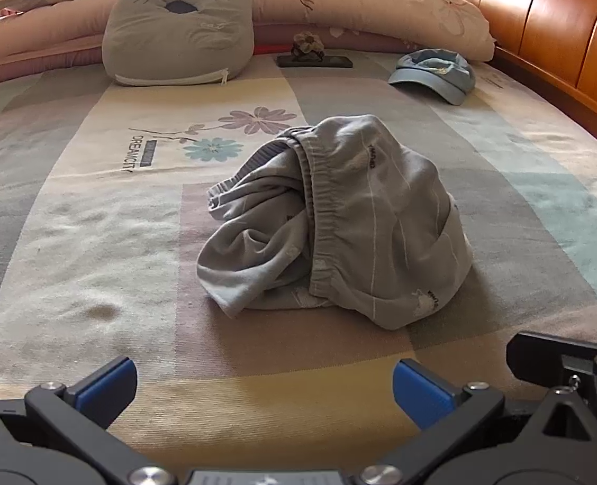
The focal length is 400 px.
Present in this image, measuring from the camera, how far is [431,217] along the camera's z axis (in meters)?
0.30

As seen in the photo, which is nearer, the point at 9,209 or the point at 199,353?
the point at 199,353

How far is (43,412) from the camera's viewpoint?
6.9 centimetres

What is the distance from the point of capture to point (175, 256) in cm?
32.8

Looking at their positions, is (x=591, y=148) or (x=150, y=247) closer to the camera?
(x=150, y=247)

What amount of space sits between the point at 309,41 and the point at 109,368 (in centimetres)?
82.7

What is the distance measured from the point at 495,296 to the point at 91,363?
1.088ft

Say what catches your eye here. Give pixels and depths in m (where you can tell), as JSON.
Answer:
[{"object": "wooden headboard", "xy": [588, 28]}, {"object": "bed", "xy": [31, 239], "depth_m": 0.329}, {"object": "grey face cushion", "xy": [179, 28], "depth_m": 0.666}, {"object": "blue cap", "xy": [433, 72], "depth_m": 0.721}, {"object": "crumpled grey garment", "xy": [339, 223], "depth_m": 0.281}, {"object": "small ornament", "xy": [312, 57], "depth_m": 0.805}]

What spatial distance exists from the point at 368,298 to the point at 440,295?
6.1cm

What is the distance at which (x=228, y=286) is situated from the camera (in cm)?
26.9

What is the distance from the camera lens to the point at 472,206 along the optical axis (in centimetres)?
42.3

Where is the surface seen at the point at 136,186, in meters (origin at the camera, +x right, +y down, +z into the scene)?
(-0.177, -0.064, 0.408)

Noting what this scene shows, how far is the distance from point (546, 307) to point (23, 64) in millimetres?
1181

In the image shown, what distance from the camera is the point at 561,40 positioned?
804 millimetres

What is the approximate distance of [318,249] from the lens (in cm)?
28.0

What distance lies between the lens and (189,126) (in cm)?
53.5

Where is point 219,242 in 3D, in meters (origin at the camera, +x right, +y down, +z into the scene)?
(-0.058, 0.000, 0.288)

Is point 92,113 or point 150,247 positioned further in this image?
point 92,113
